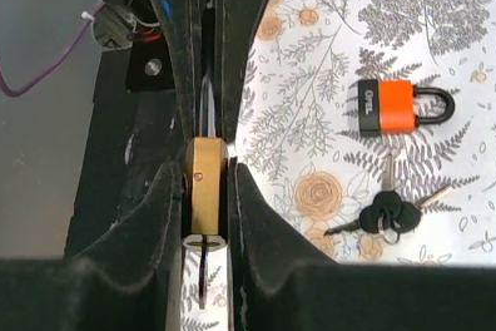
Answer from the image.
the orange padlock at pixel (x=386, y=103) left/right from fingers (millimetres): right 136
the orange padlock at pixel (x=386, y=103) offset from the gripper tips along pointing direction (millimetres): 171
